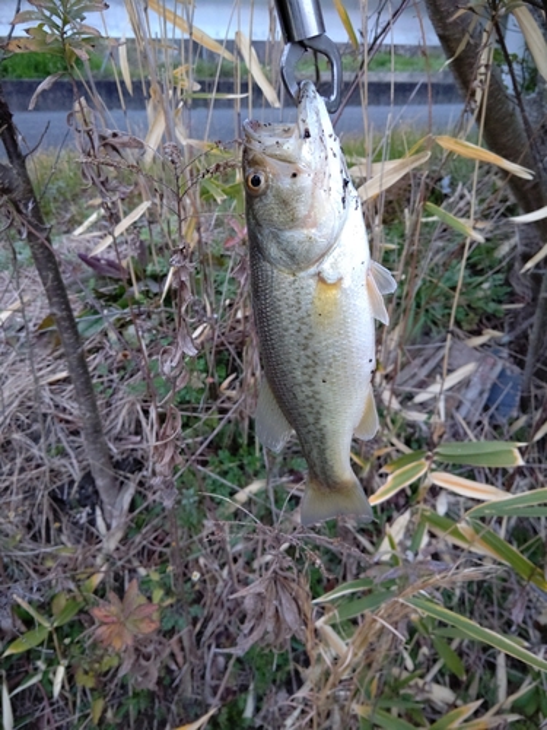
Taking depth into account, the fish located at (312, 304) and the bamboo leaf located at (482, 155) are 27.0 centimetres apart.
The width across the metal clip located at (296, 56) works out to 3.6 centimetres.
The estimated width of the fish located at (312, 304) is 8.8 centimetres.
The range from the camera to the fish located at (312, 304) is 50.8 centimetres.
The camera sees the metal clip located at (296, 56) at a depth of 44.9 centimetres.
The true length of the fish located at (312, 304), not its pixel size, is 27.3 centimetres.
